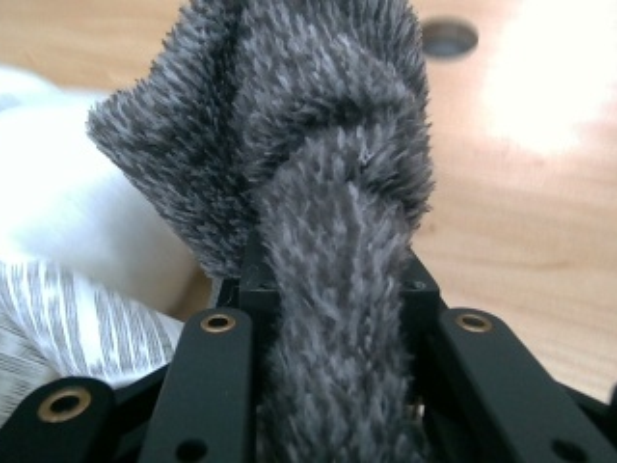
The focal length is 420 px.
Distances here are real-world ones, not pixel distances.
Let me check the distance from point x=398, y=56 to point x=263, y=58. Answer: Point x=263, y=58 lies at a distance from point x=398, y=56 of about 2.9 cm.
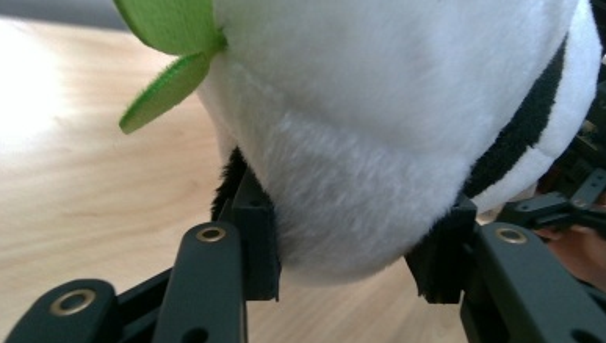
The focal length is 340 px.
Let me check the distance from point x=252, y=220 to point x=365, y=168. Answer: Point x=365, y=168 lies at a distance from point x=252, y=220 of about 2.8 cm.
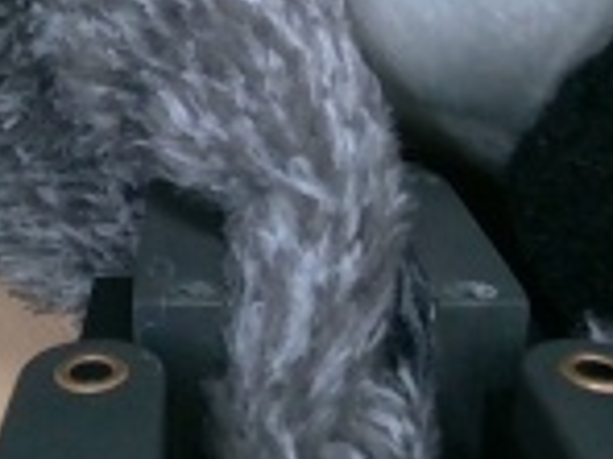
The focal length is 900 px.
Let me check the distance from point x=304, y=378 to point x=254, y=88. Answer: Point x=254, y=88 lies at a distance from point x=304, y=378 of about 2.7 cm.
